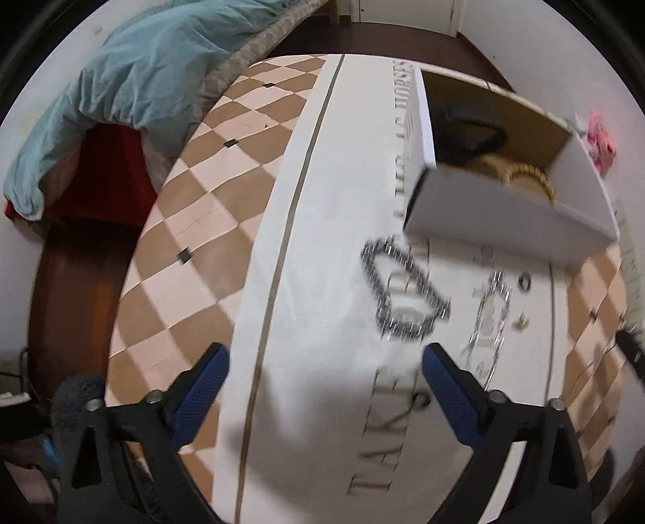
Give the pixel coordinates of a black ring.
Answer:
(525, 280)

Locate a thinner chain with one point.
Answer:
[488, 319]

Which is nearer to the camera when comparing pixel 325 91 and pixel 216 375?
pixel 216 375

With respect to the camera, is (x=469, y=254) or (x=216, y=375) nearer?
(x=216, y=375)

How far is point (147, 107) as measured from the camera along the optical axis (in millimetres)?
193

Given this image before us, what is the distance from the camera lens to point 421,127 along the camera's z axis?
11.0 centimetres

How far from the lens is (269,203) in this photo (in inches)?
7.18

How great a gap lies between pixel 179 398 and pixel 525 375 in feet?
0.690

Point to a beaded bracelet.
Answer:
(528, 177)

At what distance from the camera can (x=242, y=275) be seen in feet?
0.546

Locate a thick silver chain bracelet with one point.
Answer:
(403,298)

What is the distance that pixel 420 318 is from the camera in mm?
149

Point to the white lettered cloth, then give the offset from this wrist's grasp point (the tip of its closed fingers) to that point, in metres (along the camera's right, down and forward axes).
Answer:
[323,242], offset (-0.001, -0.057, 0.039)

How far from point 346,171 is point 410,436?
0.654ft

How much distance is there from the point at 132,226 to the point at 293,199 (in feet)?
3.053

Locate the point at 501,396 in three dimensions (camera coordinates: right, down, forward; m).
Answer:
(0.062, 0.043, 0.062)

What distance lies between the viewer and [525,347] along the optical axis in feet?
0.437

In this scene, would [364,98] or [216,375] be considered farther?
[364,98]

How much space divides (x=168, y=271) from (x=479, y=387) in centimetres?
21.4

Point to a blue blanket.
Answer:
(141, 81)

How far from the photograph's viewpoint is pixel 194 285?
0.167 m

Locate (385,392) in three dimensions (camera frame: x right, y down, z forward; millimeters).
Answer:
(38, 73, 137)

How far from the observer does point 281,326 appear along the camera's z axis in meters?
0.154
